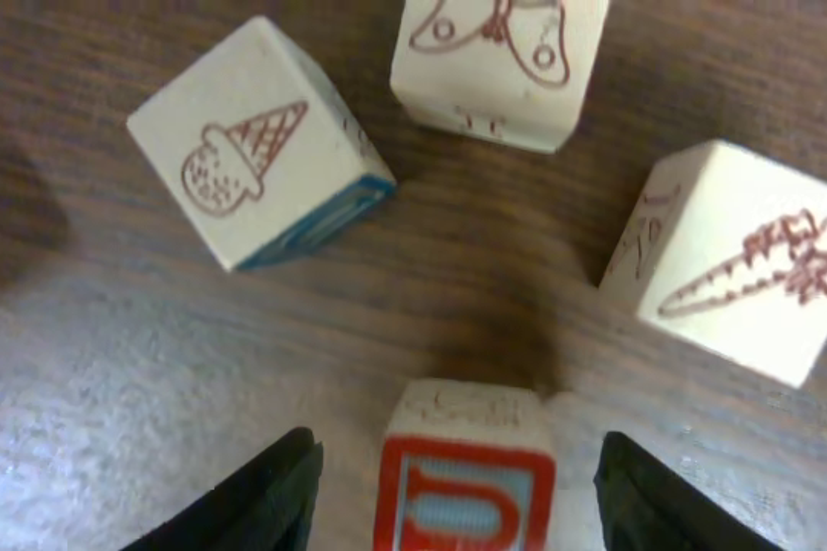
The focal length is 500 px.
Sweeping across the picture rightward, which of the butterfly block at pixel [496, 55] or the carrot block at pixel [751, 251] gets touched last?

the carrot block

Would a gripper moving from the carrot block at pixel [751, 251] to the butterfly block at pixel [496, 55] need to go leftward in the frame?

yes

